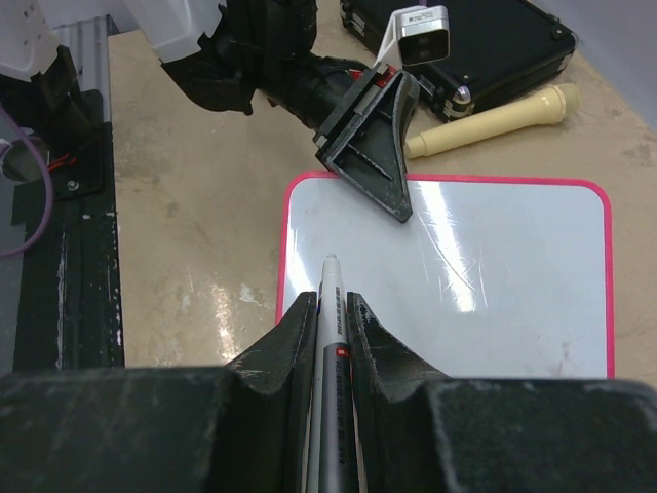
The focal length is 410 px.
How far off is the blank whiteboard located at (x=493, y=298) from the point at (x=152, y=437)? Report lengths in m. Looks like 0.307 meters.
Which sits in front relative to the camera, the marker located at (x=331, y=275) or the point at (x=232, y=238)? The marker located at (x=331, y=275) is closest.
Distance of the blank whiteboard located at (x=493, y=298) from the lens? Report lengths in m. Depth: 0.307 meters.
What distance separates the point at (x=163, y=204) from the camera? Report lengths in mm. It's 512 millimeters away.
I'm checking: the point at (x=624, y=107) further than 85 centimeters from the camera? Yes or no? No.
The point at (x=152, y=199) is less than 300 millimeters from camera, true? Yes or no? No.
